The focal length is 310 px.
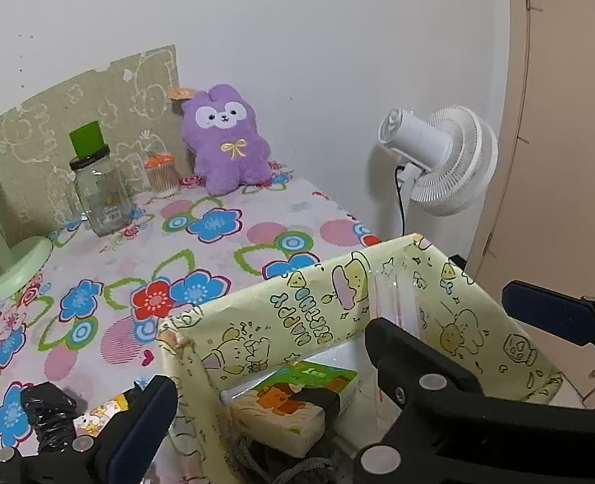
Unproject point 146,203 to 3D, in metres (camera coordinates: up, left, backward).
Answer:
(0.081, 0.279, -0.532)

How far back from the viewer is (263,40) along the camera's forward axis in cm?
54.3

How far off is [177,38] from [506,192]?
1.147m

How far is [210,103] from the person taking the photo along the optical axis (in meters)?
0.516

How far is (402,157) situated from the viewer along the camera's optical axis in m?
0.697

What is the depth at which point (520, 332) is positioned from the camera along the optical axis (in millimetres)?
144

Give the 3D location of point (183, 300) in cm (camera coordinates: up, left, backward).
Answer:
(-6.1, 12.4, -31.9)

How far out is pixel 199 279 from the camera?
346mm

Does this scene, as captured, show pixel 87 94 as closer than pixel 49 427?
No

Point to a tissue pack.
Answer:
(290, 405)

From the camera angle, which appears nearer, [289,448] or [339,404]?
[289,448]

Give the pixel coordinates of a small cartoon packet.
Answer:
[103, 413]

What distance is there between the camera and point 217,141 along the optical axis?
49.7 cm

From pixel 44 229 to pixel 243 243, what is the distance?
1.566 feet

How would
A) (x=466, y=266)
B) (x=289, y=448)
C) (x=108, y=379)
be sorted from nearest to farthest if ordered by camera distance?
(x=289, y=448) < (x=108, y=379) < (x=466, y=266)

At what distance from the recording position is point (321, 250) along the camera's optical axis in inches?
14.79

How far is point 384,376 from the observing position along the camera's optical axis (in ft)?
0.269

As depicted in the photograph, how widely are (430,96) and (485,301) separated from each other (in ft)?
2.715

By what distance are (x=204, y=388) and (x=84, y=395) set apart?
164mm

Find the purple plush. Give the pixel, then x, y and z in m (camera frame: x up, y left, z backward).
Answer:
(229, 142), at (0.171, 0.112, -0.501)
